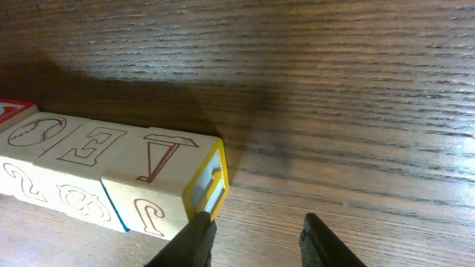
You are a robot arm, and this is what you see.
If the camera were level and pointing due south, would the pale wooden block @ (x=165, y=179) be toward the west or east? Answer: east
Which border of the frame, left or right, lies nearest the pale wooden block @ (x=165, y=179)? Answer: left
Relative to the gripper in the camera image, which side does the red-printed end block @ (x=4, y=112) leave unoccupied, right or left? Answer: right
